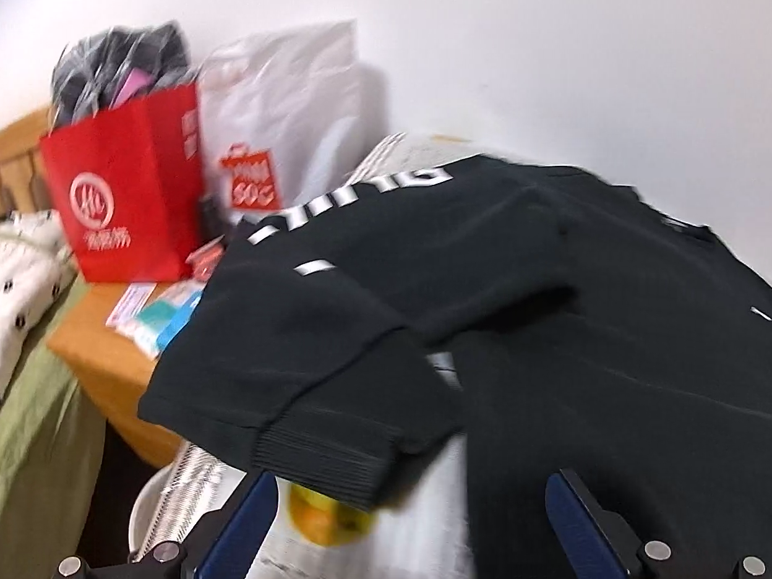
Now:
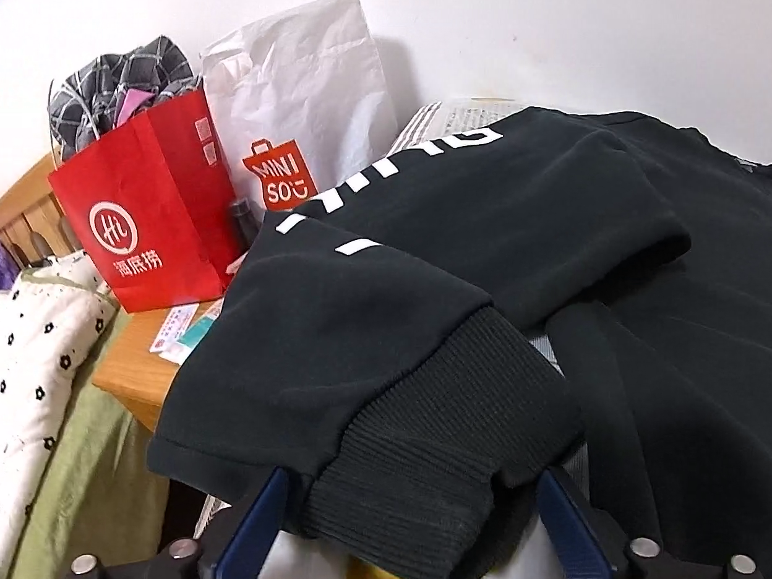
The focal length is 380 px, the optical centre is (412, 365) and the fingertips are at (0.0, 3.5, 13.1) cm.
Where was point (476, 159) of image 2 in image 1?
[421, 199]
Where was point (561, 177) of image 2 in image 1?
[485, 227]
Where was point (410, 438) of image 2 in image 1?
[338, 414]
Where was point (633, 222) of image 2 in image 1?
[529, 271]
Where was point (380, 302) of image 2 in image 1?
[324, 315]
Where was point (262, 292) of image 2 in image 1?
[234, 293]
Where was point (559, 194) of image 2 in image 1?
[479, 242]
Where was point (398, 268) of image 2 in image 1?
[341, 290]
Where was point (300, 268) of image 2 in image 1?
[265, 278]
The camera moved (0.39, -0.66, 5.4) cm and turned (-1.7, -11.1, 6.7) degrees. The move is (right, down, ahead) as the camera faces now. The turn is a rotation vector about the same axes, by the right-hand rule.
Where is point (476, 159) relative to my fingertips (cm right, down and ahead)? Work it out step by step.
Match in image 1: (421, 199)
Lens distortion: too large to triangulate
Depth ≈ 24.0 cm
Right of the camera ≈ 4.6 cm
Down from the camera ≈ -14.8 cm
Offset = (right, down, depth) - fingertips = (4.6, -14.8, 24.0) - (0.0, 3.5, 13.1) = (4.6, -18.3, 10.9) cm
If I closed now, would that point be between the fingertips? no
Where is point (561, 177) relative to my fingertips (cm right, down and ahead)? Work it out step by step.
Match in image 1: (485, 227)
Lens distortion: too large to triangulate
Depth ≈ 19.2 cm
Right of the camera ≈ 8.8 cm
Down from the camera ≈ -11.1 cm
Offset = (right, down, depth) - fingertips = (8.8, -11.1, 19.2) - (0.0, 3.5, 13.1) = (8.8, -14.6, 6.1) cm
If I closed now, would that point be between the fingertips? no
